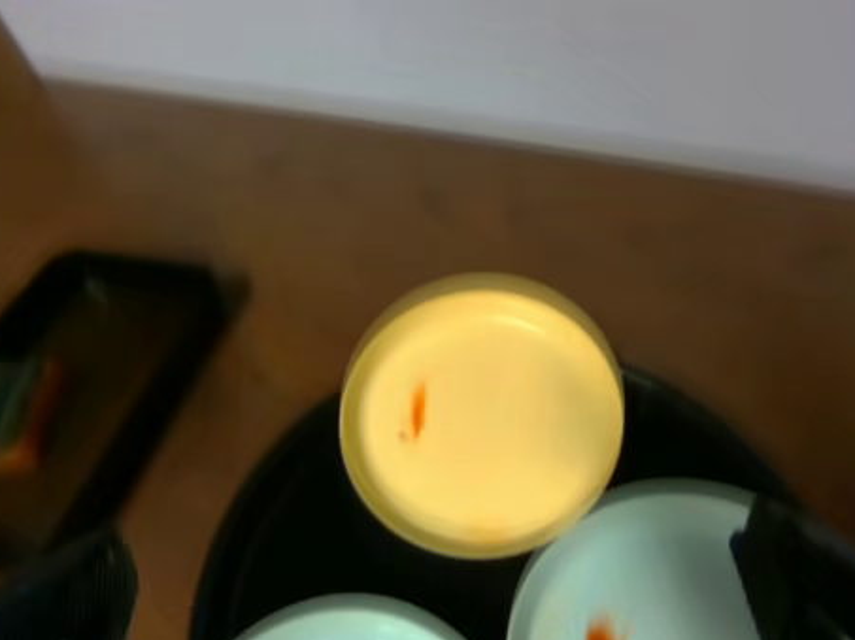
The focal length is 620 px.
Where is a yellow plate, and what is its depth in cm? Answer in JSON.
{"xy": [482, 397], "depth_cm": 42.3}
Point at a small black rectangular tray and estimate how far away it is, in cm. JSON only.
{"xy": [119, 314], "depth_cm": 55.8}
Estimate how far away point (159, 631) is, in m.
0.381
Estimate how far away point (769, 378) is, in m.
0.421
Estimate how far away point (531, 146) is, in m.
0.619
